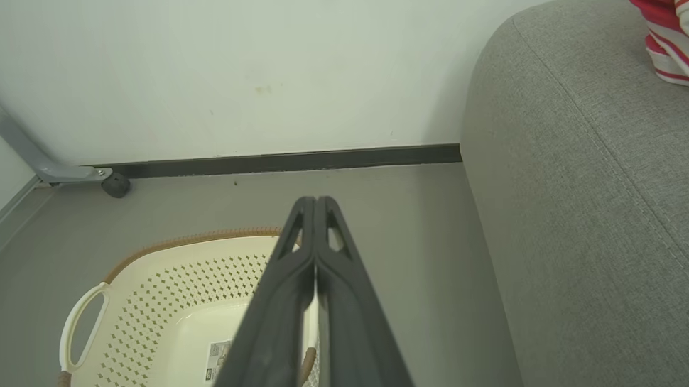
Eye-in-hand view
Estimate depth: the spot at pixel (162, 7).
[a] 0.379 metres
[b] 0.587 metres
[b]

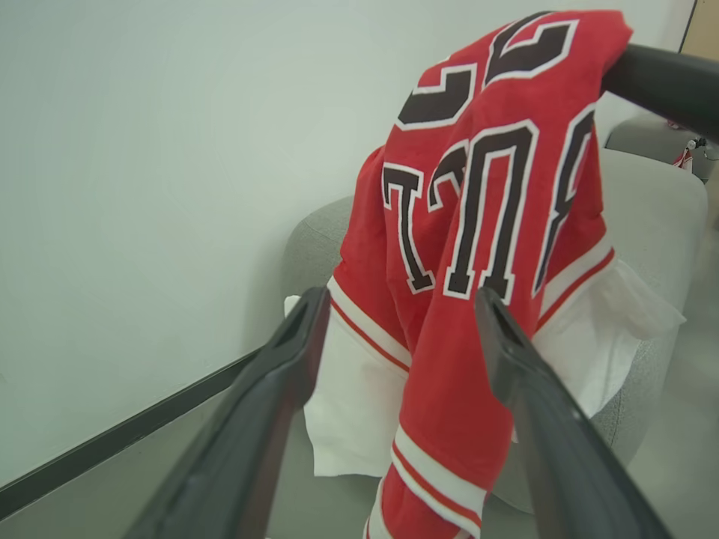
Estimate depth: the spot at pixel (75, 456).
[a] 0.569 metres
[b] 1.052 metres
[a]

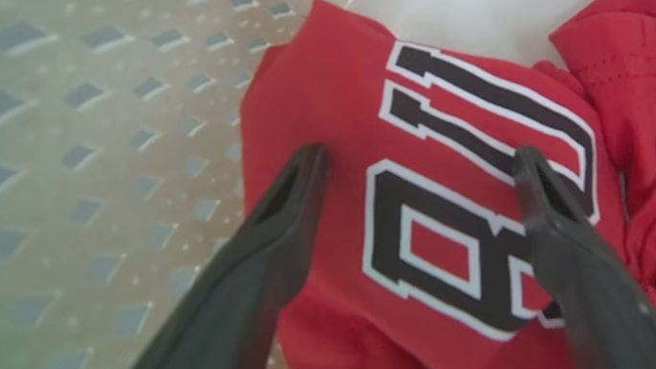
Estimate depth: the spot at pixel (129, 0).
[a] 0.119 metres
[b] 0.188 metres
[a]

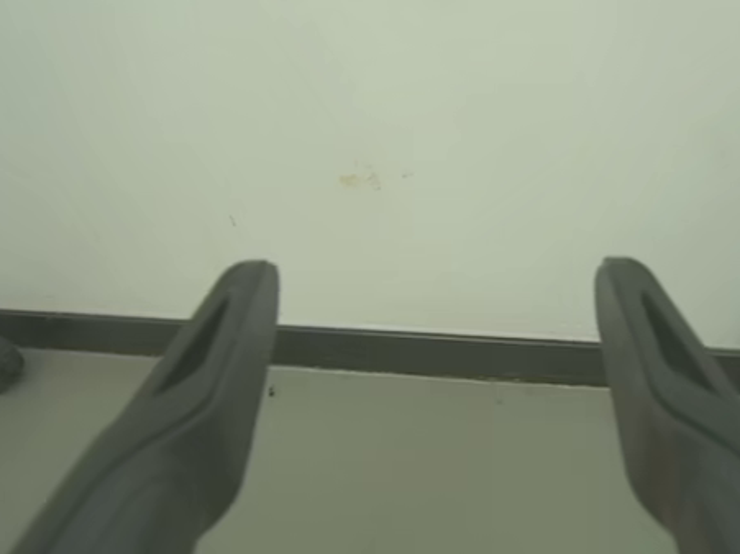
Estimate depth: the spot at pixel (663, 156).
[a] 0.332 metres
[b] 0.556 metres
[b]

